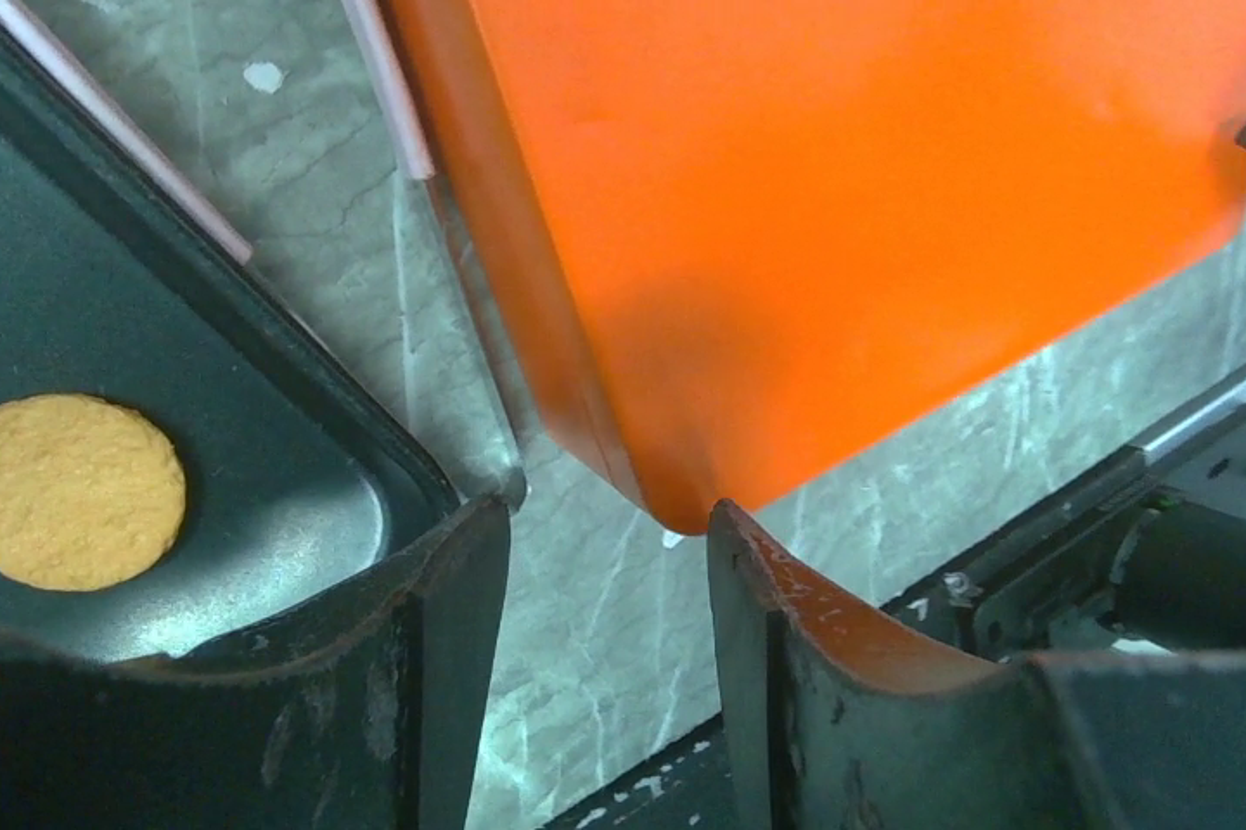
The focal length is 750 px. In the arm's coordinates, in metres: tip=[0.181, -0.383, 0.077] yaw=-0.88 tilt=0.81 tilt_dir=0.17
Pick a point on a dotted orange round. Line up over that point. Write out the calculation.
Dotted orange round: pixel (64, 474)
Going straight down, the gripper lands at: (509, 442)
Error right in the image ≈ -0.097 m
Error up in the image ≈ 0.004 m
Image right, in the arm's axes = (cos(yaw), sin(yaw)) = (cos(-0.88), sin(-0.88)) = (0.637, -0.771)
Image up, in the arm's axes = (-sin(yaw), cos(yaw)) = (0.771, 0.637)
Move = error right * image right + error up * image up = -0.097 * (0.637, -0.771) + 0.004 * (0.771, 0.637) = (-0.059, 0.077) m
Goal = tip + move = (0.181, -0.383) + (-0.059, 0.077) = (0.122, -0.306) m
Length of the move = sqrt((-0.059)^2 + 0.077^2) = 0.097 m
Already lined up (within 0.02 m)? 0.097 >= 0.02, so no
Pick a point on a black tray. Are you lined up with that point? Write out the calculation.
Black tray: pixel (75, 294)
Going straight down, the gripper lands at: (509, 442)
Error right in the image ≈ -0.093 m
Error up in the image ≈ 0.040 m
Image right, in the arm's axes = (cos(yaw), sin(yaw)) = (cos(-0.88), sin(-0.88)) = (0.637, -0.771)
Image up, in the arm's axes = (-sin(yaw), cos(yaw)) = (0.771, 0.637)
Move = error right * image right + error up * image up = -0.093 * (0.637, -0.771) + 0.040 * (0.771, 0.637) = (-0.028, 0.097) m
Goal = tip + move = (0.181, -0.383) + (-0.028, 0.097) = (0.153, -0.286) m
Length of the move = sqrt((-0.028)^2 + 0.097^2) = 0.101 m
Lined up (within 0.02 m)? 0.101 >= 0.02, so no
